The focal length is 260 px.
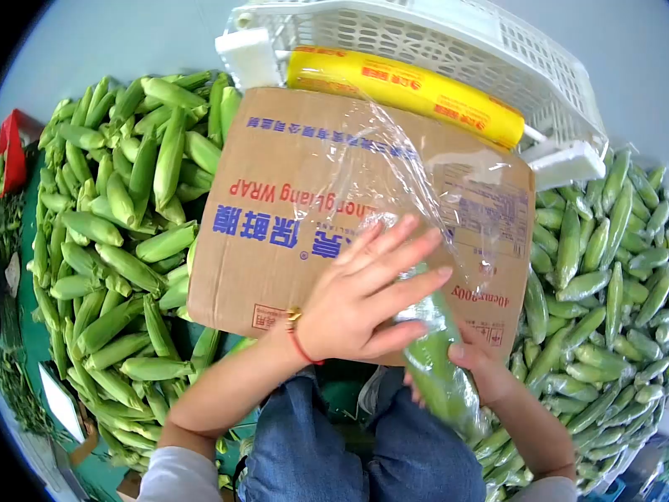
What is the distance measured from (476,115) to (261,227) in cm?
37.5

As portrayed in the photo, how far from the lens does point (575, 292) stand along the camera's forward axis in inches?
16.20

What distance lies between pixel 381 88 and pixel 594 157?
1.132 ft

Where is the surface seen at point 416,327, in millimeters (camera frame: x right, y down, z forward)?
(63, 60, 186)

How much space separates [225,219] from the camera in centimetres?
29.9

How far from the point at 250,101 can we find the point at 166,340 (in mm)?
535

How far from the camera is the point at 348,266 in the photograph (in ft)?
0.715

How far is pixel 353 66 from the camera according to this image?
1.078ft

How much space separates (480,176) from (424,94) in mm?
155

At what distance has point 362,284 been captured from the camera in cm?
19.5

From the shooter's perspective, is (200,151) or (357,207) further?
(200,151)

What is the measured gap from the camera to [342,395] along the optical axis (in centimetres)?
57.2

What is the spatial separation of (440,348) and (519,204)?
0.289 m

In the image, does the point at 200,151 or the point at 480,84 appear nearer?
the point at 480,84

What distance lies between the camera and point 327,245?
0.309m

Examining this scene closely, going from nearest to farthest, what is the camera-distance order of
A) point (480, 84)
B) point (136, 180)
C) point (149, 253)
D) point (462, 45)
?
1. point (462, 45)
2. point (480, 84)
3. point (136, 180)
4. point (149, 253)

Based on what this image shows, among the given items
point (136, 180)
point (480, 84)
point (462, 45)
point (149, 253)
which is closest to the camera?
point (462, 45)

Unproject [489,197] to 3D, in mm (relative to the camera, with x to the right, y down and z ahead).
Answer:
(228, -81, 327)

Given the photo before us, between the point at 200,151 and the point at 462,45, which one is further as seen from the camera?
the point at 200,151

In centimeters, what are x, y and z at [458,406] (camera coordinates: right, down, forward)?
(11.6, 15.2, 19.5)

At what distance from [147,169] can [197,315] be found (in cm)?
38.5

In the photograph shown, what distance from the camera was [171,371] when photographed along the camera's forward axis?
0.442 meters

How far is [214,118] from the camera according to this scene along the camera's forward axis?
1.630 feet
